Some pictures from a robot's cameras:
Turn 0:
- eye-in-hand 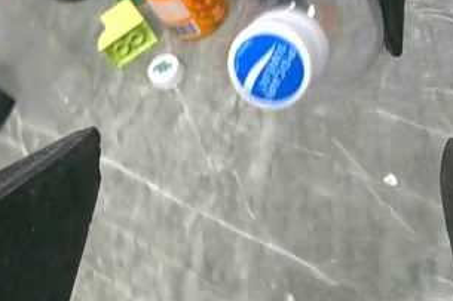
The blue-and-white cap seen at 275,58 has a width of 3.6 cm.
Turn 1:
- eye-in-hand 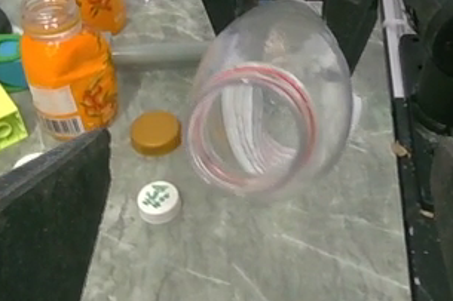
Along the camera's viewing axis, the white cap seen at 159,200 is 41.1 cm out.
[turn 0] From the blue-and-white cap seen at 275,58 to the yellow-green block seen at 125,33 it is 35.8 cm.
